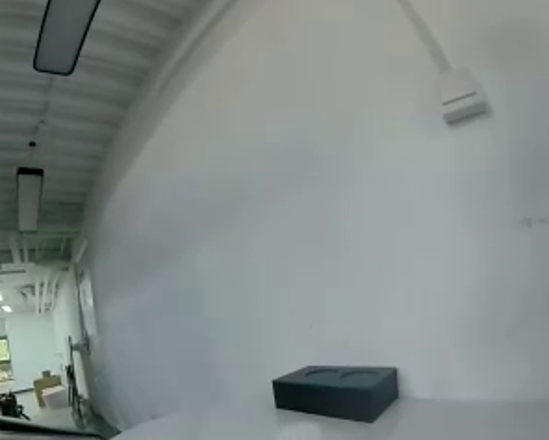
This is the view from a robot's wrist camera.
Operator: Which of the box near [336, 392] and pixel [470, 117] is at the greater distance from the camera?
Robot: The farther one is pixel [470, 117].
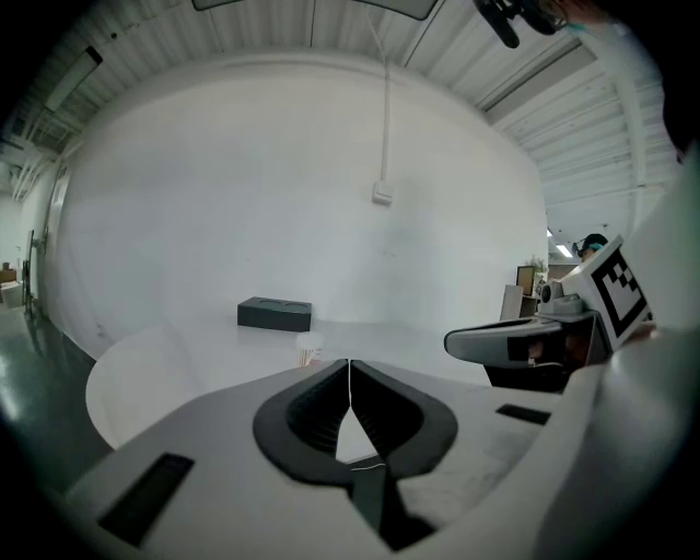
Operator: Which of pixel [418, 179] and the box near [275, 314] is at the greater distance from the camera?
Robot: The farther one is pixel [418, 179].
